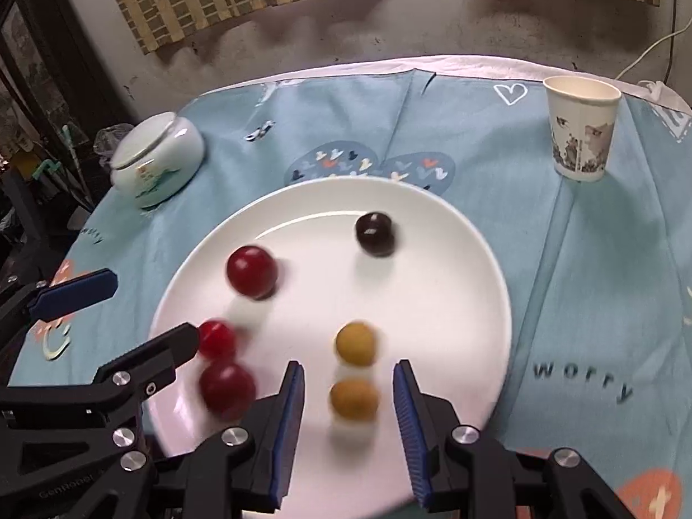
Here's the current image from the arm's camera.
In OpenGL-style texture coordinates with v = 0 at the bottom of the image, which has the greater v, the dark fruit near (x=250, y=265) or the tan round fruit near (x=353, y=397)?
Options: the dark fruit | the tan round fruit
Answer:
the dark fruit
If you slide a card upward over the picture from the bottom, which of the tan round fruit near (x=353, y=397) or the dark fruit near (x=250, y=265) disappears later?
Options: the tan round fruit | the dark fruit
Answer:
the dark fruit
